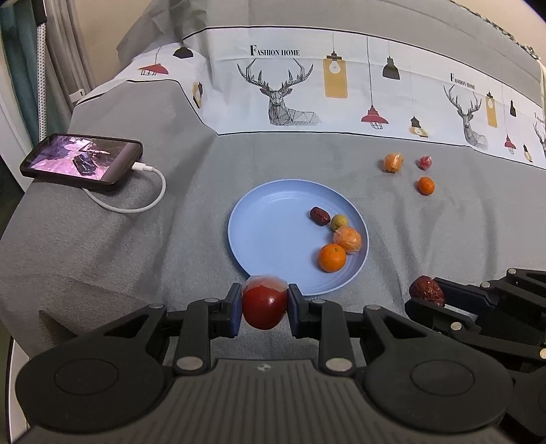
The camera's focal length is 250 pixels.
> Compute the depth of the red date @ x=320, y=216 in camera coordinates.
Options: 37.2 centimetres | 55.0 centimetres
37.2 centimetres
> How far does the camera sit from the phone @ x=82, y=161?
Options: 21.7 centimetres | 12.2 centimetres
21.7 centimetres
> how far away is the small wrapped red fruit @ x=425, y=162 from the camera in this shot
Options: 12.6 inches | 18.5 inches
18.5 inches
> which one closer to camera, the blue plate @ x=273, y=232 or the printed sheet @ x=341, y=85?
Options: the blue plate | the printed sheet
the blue plate
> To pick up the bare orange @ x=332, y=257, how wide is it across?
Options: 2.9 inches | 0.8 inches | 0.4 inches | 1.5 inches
1.5 inches
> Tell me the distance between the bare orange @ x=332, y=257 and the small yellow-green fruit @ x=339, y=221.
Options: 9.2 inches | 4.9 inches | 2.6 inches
2.6 inches
